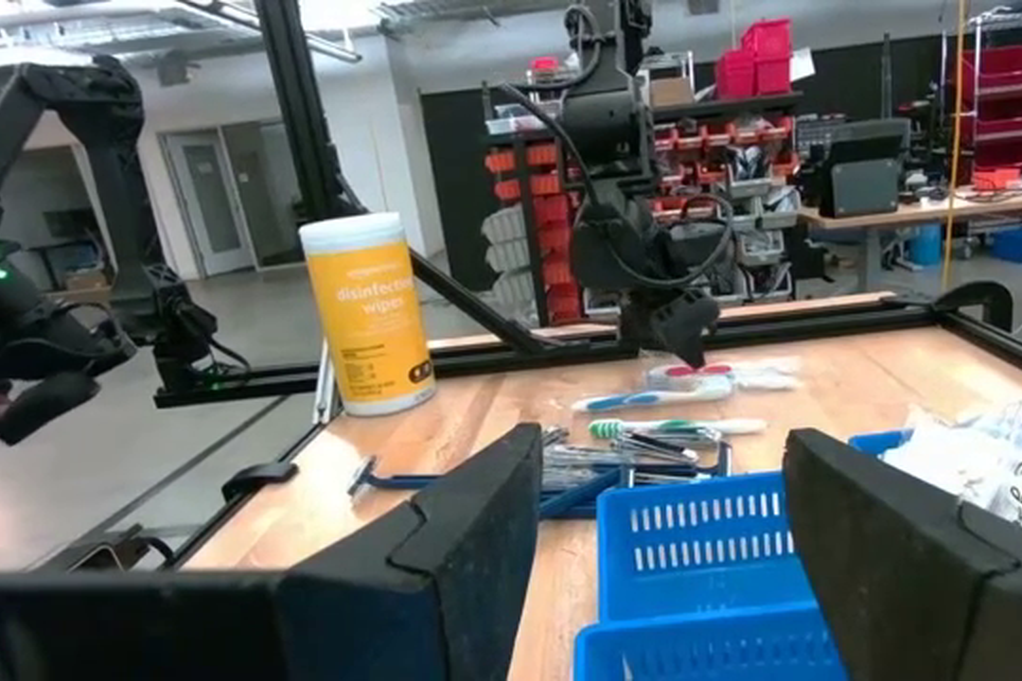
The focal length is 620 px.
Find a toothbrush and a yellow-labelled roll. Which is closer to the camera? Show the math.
Toothbrush: at (606, 428), depth ≈ 55.8 cm
Yellow-labelled roll: at (358, 256), depth ≈ 62.7 cm
Depths: 55.8 < 62.7
Answer: toothbrush
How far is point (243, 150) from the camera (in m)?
5.061
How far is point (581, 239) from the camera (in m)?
0.473
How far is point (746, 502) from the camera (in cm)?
35.9
